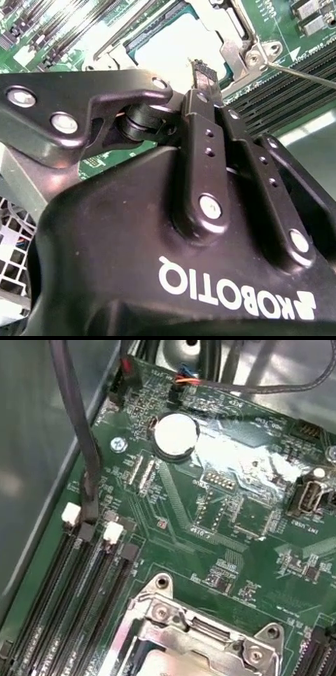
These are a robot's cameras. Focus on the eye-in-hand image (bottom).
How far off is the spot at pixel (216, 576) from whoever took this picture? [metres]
About 0.184m.
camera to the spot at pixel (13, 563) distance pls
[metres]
0.168m.
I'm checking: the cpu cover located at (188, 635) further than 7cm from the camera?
Yep.
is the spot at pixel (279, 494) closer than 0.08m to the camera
Nope.
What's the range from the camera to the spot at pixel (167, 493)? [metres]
Roughly 0.188m.
